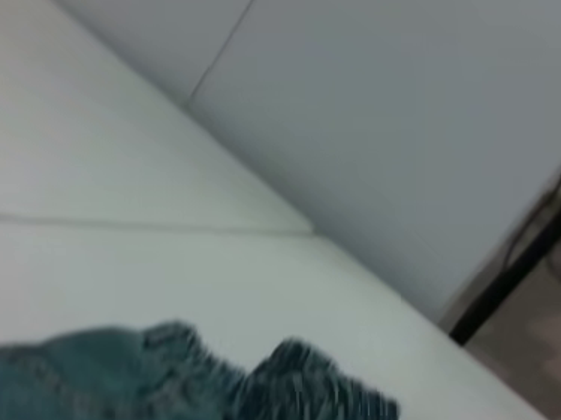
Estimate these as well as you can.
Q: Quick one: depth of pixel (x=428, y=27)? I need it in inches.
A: 37.3
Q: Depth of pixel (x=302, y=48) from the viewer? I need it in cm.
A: 100.5
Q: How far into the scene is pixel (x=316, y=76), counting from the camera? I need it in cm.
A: 99.9
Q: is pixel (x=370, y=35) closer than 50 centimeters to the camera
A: no
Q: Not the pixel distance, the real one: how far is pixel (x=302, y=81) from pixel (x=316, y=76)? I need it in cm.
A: 1.6
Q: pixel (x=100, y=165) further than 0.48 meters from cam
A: yes
